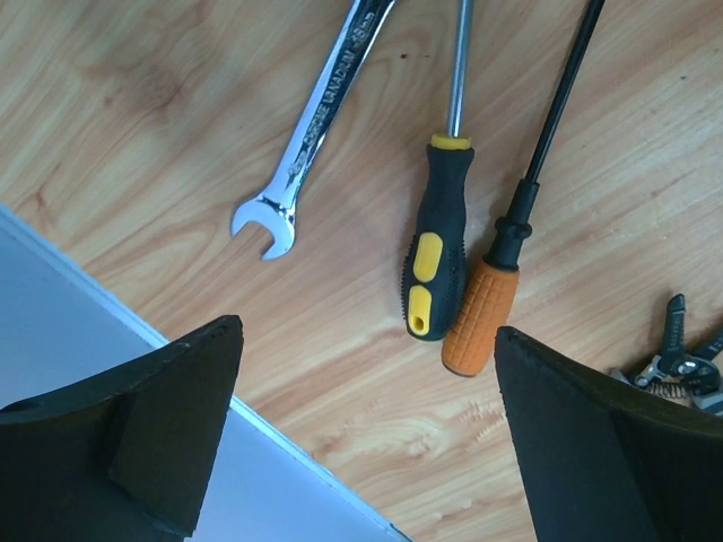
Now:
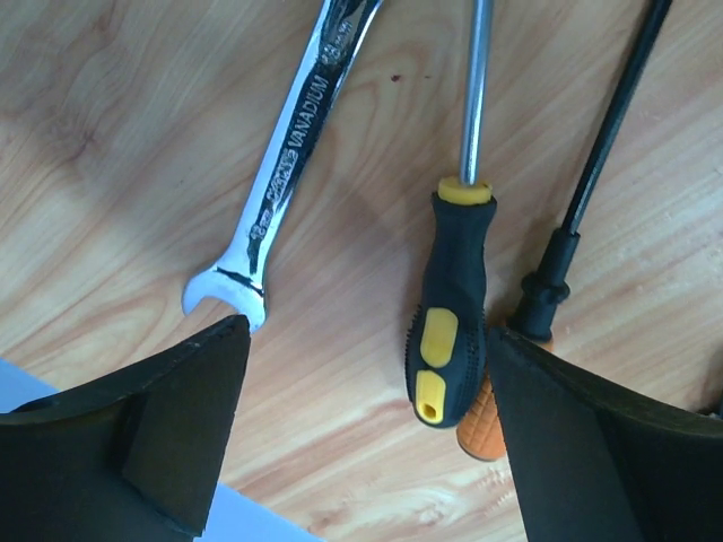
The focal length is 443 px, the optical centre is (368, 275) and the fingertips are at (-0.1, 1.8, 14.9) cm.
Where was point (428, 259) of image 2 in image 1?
[422, 198]
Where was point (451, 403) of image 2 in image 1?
[435, 316]
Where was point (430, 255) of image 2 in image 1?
[424, 194]
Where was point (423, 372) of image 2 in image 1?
[414, 287]
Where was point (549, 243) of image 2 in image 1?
[516, 190]
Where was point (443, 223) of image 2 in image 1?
[434, 165]
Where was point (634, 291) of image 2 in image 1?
[587, 240]
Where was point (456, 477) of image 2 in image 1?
[442, 409]
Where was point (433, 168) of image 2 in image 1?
[428, 127]
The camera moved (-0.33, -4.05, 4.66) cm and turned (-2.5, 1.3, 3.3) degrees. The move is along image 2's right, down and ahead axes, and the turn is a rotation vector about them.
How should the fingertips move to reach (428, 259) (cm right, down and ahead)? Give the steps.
In image 1: (422, 198)
Lens distortion: small
Without the rotation = (422, 198) rotated by (2.5, -1.3, -3.3) degrees = (407, 175)
Parallax in y = 175 - 259 = -84 px
Pixels from centre = 175 - 275 = -100 px
Depth = (focal length × move down - pixels from centre × move ahead) / parallax = (443 × (-4.05) - (-100) × 4.66) / (-84) = (-1794.15 - (-466)) / (-84) = -1328.15 / (-84) = 15.8 cm
Right of the camera = (x - centre x) × depth / focal length = (428 - 368) × 15.8 / 443 = 2.1 cm
Down from the camera = (y - centre y) × depth / focal length = (259 - 275) × 15.8 / 443 = -0.6 cm
Offset = (right, down, depth) - fingertips = (2.1, -0.6, 15.8) - (-0.1, 1.8, 14.9) = (2.2, -2.4, 0.9) cm
Between the fingers? no
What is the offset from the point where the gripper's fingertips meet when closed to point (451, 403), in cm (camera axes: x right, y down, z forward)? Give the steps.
In image 1: (435, 316)
Lens distortion: small
Without the rotation = (435, 316) rotated by (2.5, -1.3, -3.3) degrees = (426, 293)
Parallax in y = 293 - 403 = -110 px
Pixels from centre = 293 - 275 = 18 px
Depth = (focal length × move down - pixels from centre × move ahead) / parallax = (443 × (-4.05) - 18 × 4.66) / (-110) = (-1794.15 - 83.88) / (-110) = -1878.03 / (-110) = 17.1 cm
Right of the camera = (x - centre x) × depth / focal length = (451 - 368) × 17.1 / 443 = 3.2 cm
Down from the camera = (y - centre y) × depth / focal length = (403 - 275) × 17.1 / 443 = 4.9 cm
Offset = (right, down, depth) - fingertips = (3.2, 4.9, 17.1) - (-0.1, 1.8, 14.9) = (3.3, 3.1, 2.2) cm
Between the fingers? no
